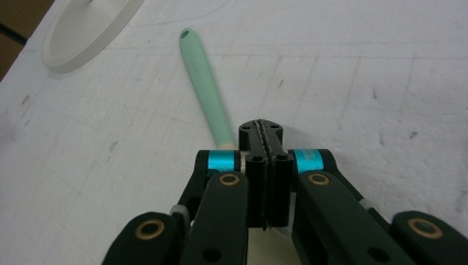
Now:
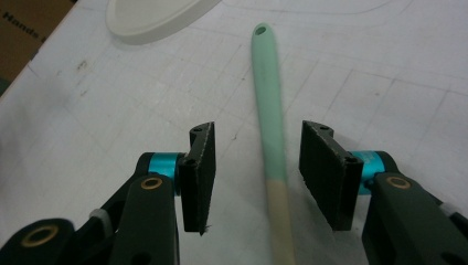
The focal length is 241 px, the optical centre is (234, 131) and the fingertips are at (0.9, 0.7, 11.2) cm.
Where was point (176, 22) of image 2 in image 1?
[94, 47]
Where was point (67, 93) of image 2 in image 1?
[14, 126]
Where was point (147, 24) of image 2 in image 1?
[72, 53]
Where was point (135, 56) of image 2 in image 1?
[67, 82]
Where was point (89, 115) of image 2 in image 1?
[32, 138]
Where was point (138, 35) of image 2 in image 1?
[68, 63]
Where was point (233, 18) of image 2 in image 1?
[134, 35]
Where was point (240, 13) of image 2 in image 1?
[139, 31]
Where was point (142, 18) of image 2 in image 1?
[69, 48]
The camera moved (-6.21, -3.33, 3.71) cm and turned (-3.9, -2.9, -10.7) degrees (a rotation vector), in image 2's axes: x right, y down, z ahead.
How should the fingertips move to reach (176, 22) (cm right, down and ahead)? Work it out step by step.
Same point in image 1: (94, 47)
Lens distortion: small
Without the rotation = (94, 47) rotated by (3.9, 2.9, 10.7) degrees = (125, 7)
Shift in x = 125 - 176 = -51 px
Pixels from centre = 125 - 234 = -109 px
Depth = (focal length · move right - pixels from centre · move ahead) / shift = (241 · (-6.21) - (-109) · 3.71) / (-51) = (-1496.61 - (-404.39)) / (-51) = -1092.22 / (-51) = 21.4 cm
Right of the camera ≈ -5.3 cm
Down from the camera ≈ -9.8 cm
Offset = (right, down, depth) - fingertips = (-5.3, -9.8, 21.4) - (0.9, 0.7, 11.2) = (-6.2, -10.5, 10.2) cm
Between the fingers? no
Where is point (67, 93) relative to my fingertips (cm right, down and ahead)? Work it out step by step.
Same point in image 1: (14, 126)
Lens distortion: small
Without the rotation = (14, 126) rotated by (3.9, 2.9, 10.7) degrees = (39, 72)
Shift in x = 39 - 67 = -28 px
Pixels from centre = 39 - 234 = -195 px
Depth = (focal length · move right - pixels from centre · move ahead) / shift = (241 · (-6.21) - (-195) · 3.71) / (-28) = (-1496.61 - (-723.45)) / (-28) = -773.16 / (-28) = 27.6 cm
Right of the camera ≈ -19.3 cm
Down from the camera ≈ -4.5 cm
Offset = (right, down, depth) - fingertips = (-19.3, -4.5, 27.6) - (0.9, 0.7, 11.2) = (-20.2, -5.2, 16.4) cm
Between the fingers? no
